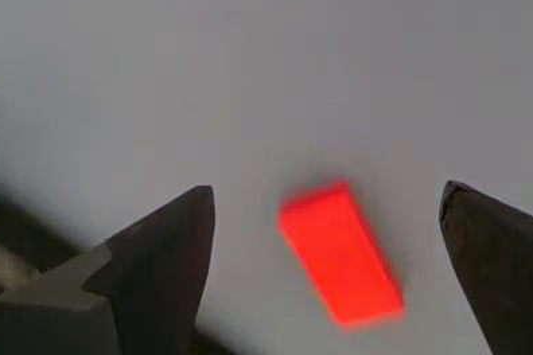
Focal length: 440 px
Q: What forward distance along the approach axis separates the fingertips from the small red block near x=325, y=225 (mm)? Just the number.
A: 46
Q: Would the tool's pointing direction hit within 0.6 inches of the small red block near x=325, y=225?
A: No
